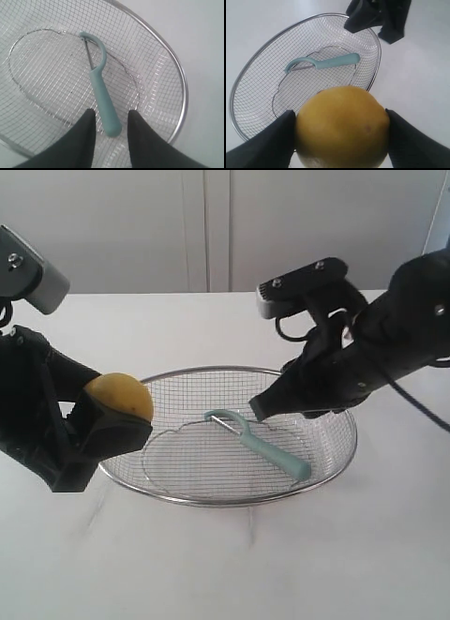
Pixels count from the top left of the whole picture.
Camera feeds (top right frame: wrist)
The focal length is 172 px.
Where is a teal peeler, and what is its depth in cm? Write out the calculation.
Pixel: (325, 63)
Endpoints: (286, 66), (359, 57)
Span in pixels = √((359 - 286)² + (66 - 57)²) = 74 px
True span ≈ 15.7 cm
Depth = focal length · true span / span in pixels = 172 · 15.7 / 74 = 36.5 cm
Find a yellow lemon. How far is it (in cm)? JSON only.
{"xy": [342, 128], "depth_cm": 9.3}
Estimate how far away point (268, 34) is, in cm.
42.7
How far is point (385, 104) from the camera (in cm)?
34.3
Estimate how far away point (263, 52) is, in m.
0.329
